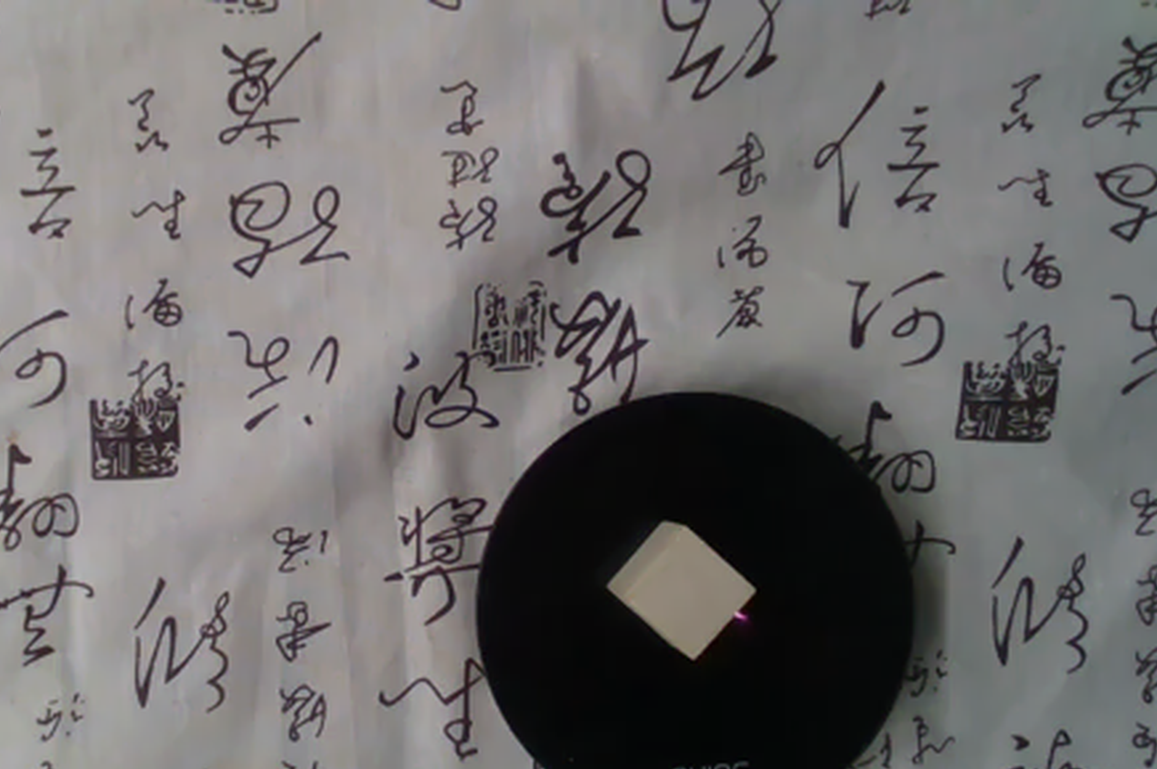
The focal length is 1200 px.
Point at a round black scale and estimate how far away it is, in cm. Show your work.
Pixel: (736, 727)
Edges: (485, 557), (912, 640)
Span in the image = sqrt((912 - 485)**2 + (640 - 557)**2) = 435 px
Actual span ~ 14.9 cm
Distance from the camera = focal length * actual span / span in the image = 1200 * 14.9 / 435 = 41.1 cm
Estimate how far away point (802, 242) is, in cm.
42.1
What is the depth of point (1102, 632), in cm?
42.5
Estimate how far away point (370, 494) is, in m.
0.420
